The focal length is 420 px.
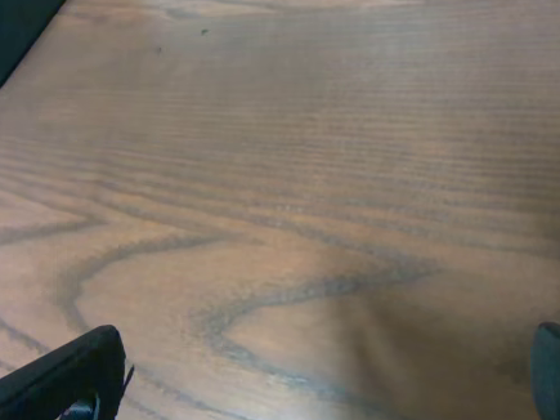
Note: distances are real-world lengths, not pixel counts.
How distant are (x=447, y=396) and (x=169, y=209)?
0.172 meters

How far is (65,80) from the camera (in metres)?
0.345

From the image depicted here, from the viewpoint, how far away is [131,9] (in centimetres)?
36.5

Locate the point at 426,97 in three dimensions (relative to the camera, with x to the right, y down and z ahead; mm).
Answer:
(81, -62, 223)

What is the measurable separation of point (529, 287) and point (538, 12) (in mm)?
166

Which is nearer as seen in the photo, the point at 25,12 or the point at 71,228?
the point at 71,228

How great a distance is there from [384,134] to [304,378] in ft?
0.422

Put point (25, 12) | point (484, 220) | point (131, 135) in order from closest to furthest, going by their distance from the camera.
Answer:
point (484, 220), point (131, 135), point (25, 12)

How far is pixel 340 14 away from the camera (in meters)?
0.278

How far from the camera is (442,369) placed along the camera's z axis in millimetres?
161

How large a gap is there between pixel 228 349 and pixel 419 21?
22.0 centimetres

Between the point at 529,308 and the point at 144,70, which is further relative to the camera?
the point at 144,70

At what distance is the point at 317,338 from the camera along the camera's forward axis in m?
0.184

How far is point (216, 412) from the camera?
7.24 inches

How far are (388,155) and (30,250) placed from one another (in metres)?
0.221

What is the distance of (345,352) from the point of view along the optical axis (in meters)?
0.177

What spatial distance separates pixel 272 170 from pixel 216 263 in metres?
0.059

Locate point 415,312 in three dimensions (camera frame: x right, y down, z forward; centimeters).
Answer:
(5.8, 4.4, 17.4)

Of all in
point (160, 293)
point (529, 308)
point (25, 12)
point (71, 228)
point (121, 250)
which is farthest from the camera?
point (25, 12)

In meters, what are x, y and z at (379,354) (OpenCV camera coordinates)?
(0.042, 0.060, 0.171)

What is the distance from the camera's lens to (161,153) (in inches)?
10.63

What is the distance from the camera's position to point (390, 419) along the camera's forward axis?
0.159 meters

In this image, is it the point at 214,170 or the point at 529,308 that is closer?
the point at 529,308
